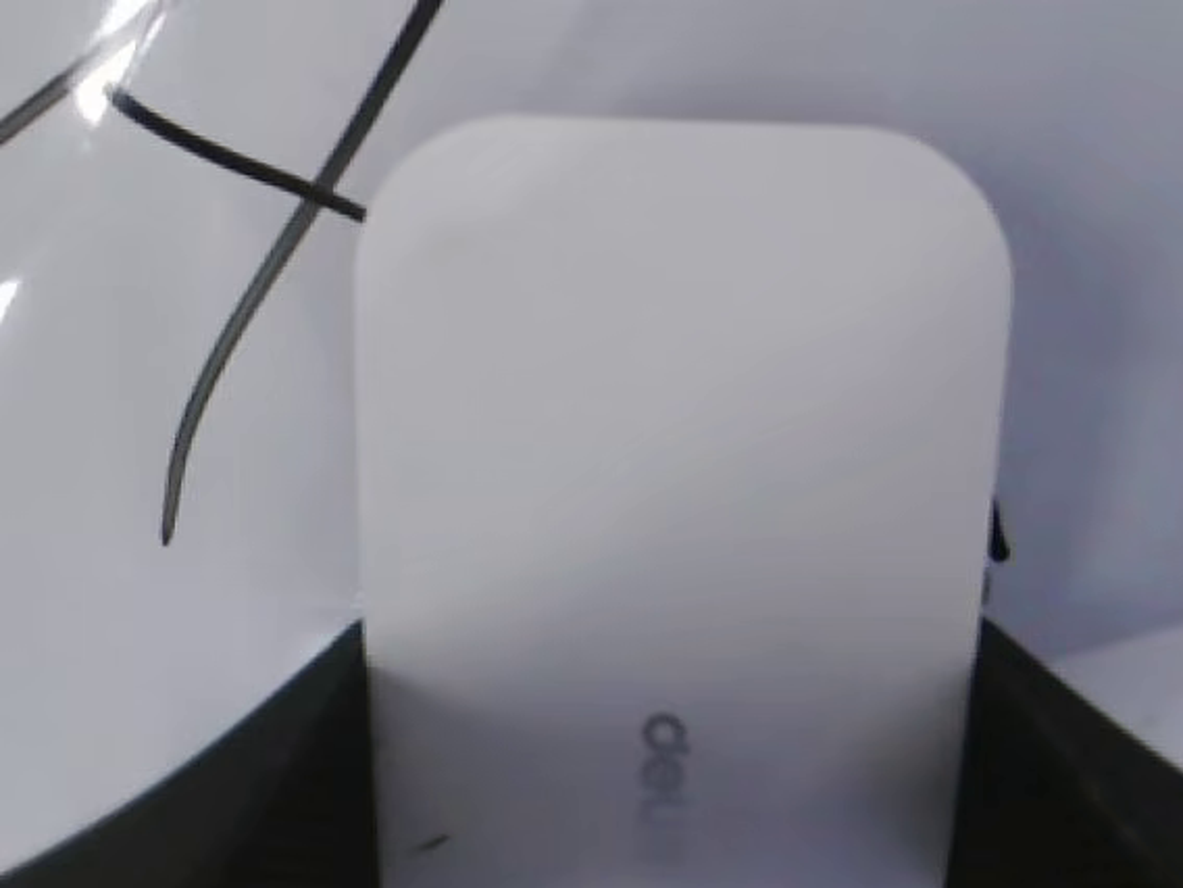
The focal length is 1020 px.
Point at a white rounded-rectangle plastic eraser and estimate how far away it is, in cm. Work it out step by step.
Location: (682, 365)
Opposite edges: (363, 559), (984, 559)
Span in the image = 984 − 363 = 621 px
Actual span ≈ 6.3 cm
Distance from the camera = focal length × actual span / span in the image = 1020 × 6.3 / 621 = 10.3 cm
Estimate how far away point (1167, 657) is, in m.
0.138
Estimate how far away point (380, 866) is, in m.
0.107
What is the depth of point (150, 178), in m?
0.130
